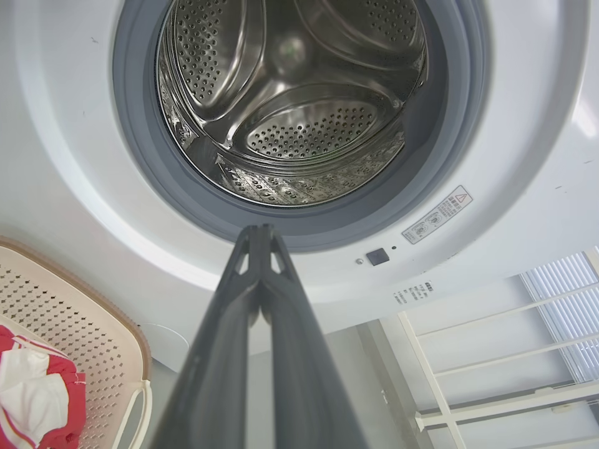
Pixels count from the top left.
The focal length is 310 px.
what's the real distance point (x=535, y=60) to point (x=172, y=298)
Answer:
approx. 19 inches
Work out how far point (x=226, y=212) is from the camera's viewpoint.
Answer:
approx. 15 inches
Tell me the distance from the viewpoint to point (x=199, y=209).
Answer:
approx. 14 inches
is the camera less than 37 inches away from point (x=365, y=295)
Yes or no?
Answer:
yes
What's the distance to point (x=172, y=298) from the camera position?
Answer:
approx. 17 inches
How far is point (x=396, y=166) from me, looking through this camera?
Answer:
approx. 15 inches
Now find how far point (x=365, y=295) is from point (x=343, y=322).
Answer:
approx. 3 inches
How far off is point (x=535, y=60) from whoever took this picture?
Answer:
approx. 10 inches
